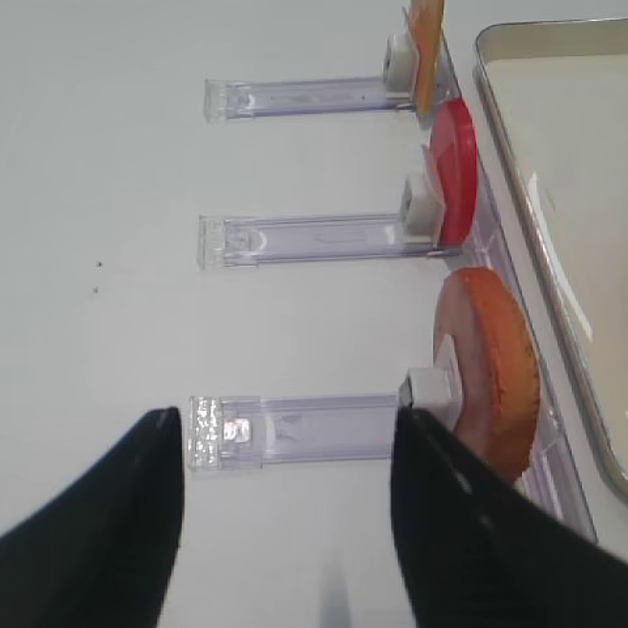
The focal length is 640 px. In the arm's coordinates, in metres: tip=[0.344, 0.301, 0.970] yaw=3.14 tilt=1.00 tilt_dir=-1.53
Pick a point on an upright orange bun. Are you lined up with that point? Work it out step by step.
Upright orange bun: pixel (489, 372)
Where the gripper would land, going straight down: (315, 619)
Gap right in the picture: about 0.070 m
Gap up in the picture: about 0.064 m
Picture right, in the arm's axes = (cos(yaw), sin(yaw)) = (cos(3.14), sin(3.14)) = (-1.000, 0.002)
Picture up, in the arm's axes = (-sin(yaw), cos(yaw)) = (-0.002, -1.000)
Move = gap right * picture right + gap up * picture up = 0.070 * (-1.000, 0.002) + 0.064 * (-0.002, -1.000) = (-0.070, -0.064) m
Target = tip + move = (0.344, 0.301) + (-0.070, -0.064) = (0.274, 0.237) m
Length of the move = sqrt((-0.070)^2 + (-0.064)^2) = 0.095 m
Lined up (within 0.02 m)? 0.095 >= 0.02, so no
